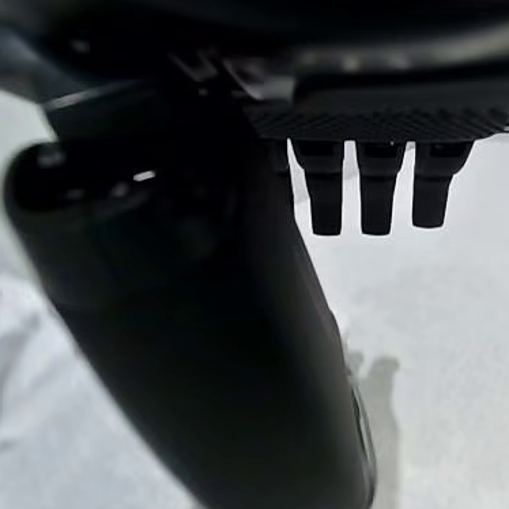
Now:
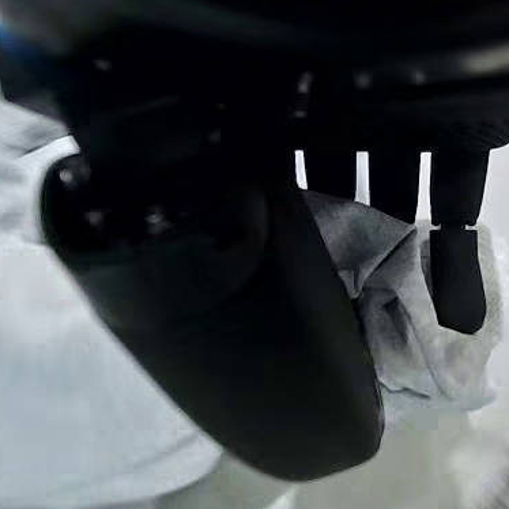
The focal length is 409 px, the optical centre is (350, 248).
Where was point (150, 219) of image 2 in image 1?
on the gripper
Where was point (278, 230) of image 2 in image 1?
on the gripper
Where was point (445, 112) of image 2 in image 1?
on the gripper
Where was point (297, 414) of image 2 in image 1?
on the gripper
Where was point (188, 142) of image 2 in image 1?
on the gripper
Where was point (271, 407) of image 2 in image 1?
on the gripper
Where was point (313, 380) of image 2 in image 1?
on the gripper
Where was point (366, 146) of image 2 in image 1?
on the gripper
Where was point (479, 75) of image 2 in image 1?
on the gripper
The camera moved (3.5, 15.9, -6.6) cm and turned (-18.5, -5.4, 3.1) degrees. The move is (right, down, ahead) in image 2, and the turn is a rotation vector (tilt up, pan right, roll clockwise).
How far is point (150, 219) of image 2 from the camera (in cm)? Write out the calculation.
In image 1: it moves with the camera, so can't triangulate
Depth by eye ~ 5.9 cm
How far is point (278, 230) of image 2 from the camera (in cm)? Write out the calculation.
In image 1: it moves with the camera, so can't triangulate
Depth by eye ~ 6.5 cm
